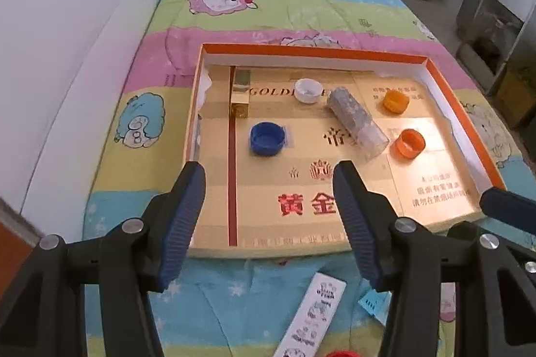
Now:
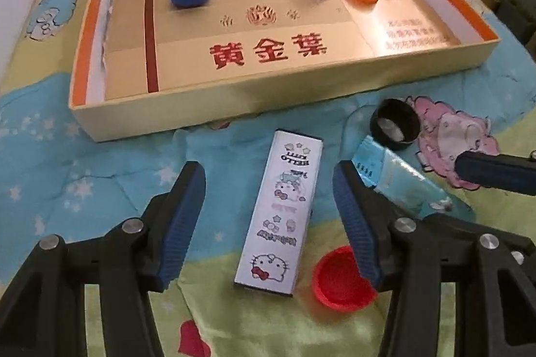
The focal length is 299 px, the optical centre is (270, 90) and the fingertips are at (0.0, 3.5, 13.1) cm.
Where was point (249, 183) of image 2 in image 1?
[292, 303]
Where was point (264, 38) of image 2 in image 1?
[320, 193]
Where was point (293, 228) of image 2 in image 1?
[314, 336]
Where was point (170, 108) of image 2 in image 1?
[246, 246]
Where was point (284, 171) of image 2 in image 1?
[317, 300]
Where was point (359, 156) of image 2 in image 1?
[368, 295]
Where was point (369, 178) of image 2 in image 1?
[372, 311]
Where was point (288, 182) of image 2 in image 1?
[317, 308]
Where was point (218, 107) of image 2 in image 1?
[280, 250]
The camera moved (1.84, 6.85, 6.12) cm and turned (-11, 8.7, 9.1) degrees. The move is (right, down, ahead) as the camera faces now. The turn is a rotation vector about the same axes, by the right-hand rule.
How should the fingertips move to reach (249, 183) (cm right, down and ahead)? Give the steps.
In image 1: (292, 303)
Lens distortion: too large to triangulate
Depth by eye ≈ 13.6 cm
Right of the camera ≈ -1.0 cm
Down from the camera ≈ 4.4 cm
Offset = (right, down, depth) − fingertips = (-1.0, 4.4, 13.6) − (0.0, 3.5, 13.1) = (-1.0, 0.9, 0.5) cm
Between the fingers? maybe
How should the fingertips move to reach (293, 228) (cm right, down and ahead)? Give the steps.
In image 1: (314, 336)
Lens distortion: too large to triangulate
Depth by eye ≈ 11.7 cm
Right of the camera ≈ 1.0 cm
Down from the camera ≈ 5.9 cm
Offset = (right, down, depth) − fingertips = (1.0, 5.9, 11.7) − (0.0, 3.5, 13.1) = (1.0, 2.4, -1.4) cm
Between the fingers? no
